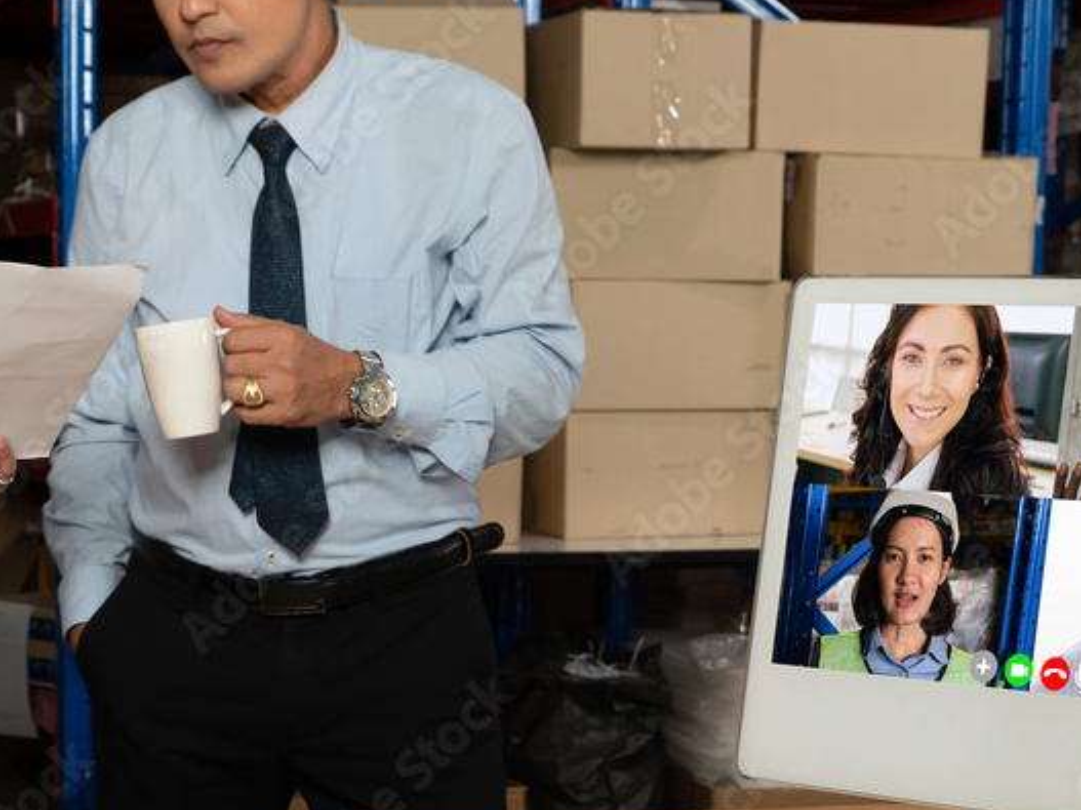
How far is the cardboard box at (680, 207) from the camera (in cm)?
307.0
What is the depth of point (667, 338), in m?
3.10
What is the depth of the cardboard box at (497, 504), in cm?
307.0
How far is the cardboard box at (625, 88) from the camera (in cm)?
300.2
